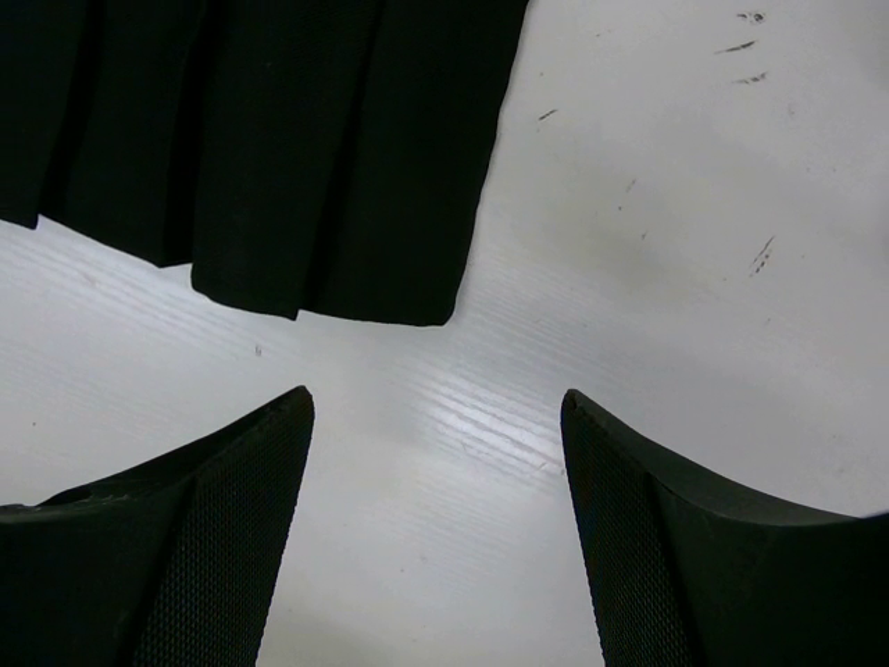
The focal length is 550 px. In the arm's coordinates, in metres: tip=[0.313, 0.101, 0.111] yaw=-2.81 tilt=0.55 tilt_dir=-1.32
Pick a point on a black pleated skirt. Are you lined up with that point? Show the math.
Black pleated skirt: at (295, 146)
Where the gripper would land: (433, 303)
Offset right in the picture ≈ -0.051 m
Offset up in the picture ≈ 0.066 m
Picture right, in the arm's axes = (cos(yaw), sin(yaw)) = (cos(-2.81), sin(-2.81)) = (-0.946, -0.326)
Picture up, in the arm's axes = (-sin(yaw), cos(yaw)) = (0.326, -0.946)
Move = offset right * picture right + offset up * picture up = -0.051 * (-0.946, -0.326) + 0.066 * (0.326, -0.946) = (0.070, -0.046) m
Goal = tip + move = (0.313, 0.101) + (0.070, -0.046) = (0.383, 0.055) m
Length of the move = sqrt(0.070^2 + (-0.046)^2) = 0.084 m
Lined up (within 0.02 m)? 0.084 >= 0.02, so no
